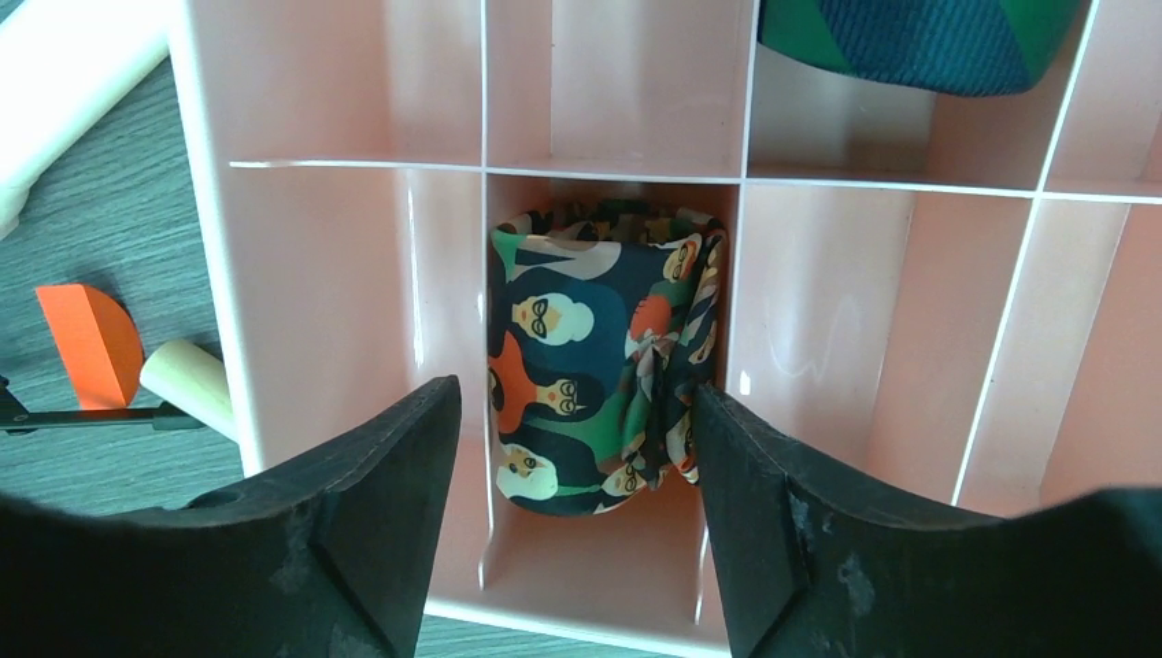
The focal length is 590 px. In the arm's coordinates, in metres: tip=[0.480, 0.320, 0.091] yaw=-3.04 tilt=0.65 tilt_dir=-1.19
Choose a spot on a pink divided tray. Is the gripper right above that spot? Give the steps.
Pink divided tray: pixel (942, 346)
Going straight down, the gripper lands at: (572, 397)
Gap right in the picture ≈ 0.093 m
Gap up in the picture ≈ 0.012 m
Picture right, in the arm's axes = (cos(yaw), sin(yaw)) = (cos(-3.04), sin(-3.04)) = (-0.995, -0.101)
Picture up, in the arm's axes = (-sin(yaw), cos(yaw)) = (0.101, -0.995)
Move = gap right × picture right + gap up × picture up = 0.093 × (-0.995, -0.101) + 0.012 × (0.101, -0.995) = (-0.091, -0.021) m
New position = tip + move = (0.480, 0.320) + (-0.091, -0.021) = (0.389, 0.299) m
Length of the move = √((-0.091)² + (-0.021)²) = 0.093 m
Lined up (within 0.02 m)? 0.093 ≥ 0.02, so no
